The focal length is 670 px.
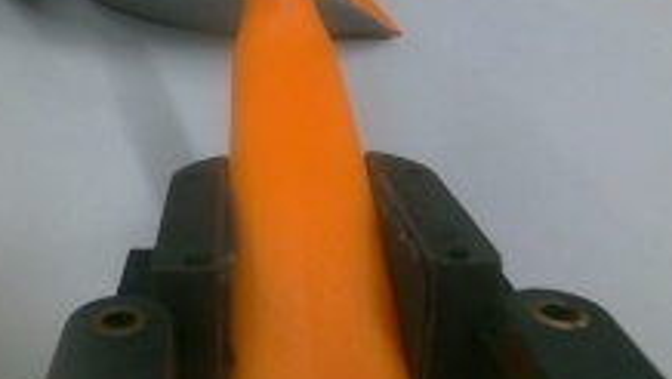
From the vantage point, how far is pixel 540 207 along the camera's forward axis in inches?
8.48

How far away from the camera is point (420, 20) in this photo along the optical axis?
11.79 inches

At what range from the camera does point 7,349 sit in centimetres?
14.7

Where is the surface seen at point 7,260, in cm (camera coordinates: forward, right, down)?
(16.6, -8.6, 1.9)

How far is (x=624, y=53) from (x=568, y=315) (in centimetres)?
25.3

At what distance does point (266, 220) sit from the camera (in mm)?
91

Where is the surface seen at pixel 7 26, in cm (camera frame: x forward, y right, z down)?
(25.2, -13.2, -6.6)

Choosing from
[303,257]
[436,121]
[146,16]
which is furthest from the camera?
[146,16]

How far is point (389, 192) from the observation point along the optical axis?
97 millimetres

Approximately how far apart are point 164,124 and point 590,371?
17.8 cm

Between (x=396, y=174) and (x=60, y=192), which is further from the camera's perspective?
(x=60, y=192)

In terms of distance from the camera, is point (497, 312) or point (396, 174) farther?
point (396, 174)

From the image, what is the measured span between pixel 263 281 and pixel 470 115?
17.7 cm

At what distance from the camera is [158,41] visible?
25.7cm

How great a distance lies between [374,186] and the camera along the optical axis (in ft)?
0.340

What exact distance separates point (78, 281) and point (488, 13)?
0.734 feet

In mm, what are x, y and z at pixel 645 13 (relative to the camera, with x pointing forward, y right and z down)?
(331, 141, -82)

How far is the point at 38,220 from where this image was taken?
0.584 ft

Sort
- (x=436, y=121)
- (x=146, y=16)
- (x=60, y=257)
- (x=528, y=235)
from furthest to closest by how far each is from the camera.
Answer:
(x=146, y=16), (x=436, y=121), (x=528, y=235), (x=60, y=257)

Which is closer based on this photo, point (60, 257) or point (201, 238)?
point (201, 238)

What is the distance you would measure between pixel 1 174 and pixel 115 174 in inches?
1.35

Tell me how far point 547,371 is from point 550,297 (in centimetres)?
1.4

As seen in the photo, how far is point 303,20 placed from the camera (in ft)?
0.413
